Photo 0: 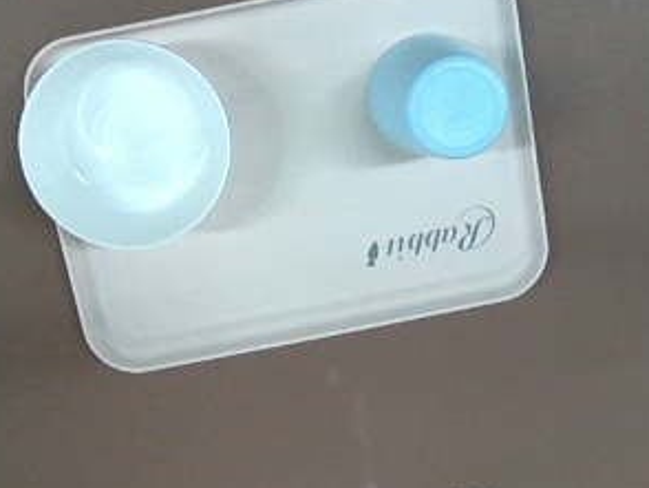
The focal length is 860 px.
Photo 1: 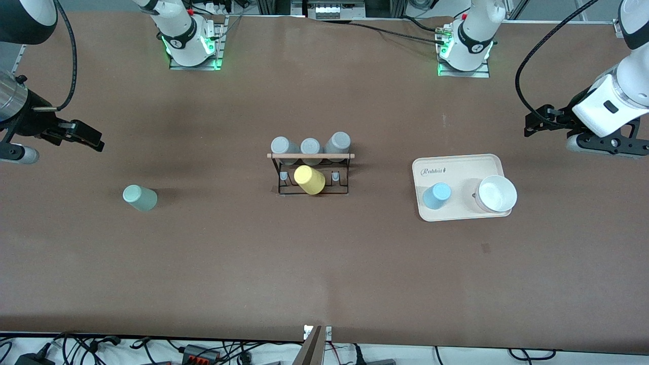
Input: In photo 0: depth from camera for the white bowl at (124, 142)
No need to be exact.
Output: 511 mm
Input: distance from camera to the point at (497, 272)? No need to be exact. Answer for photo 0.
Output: 574 mm
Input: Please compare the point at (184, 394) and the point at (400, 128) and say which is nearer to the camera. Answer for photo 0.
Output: The point at (400, 128)
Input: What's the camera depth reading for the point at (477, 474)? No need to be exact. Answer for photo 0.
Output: 612 mm
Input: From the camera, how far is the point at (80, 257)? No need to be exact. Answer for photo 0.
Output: 543 mm
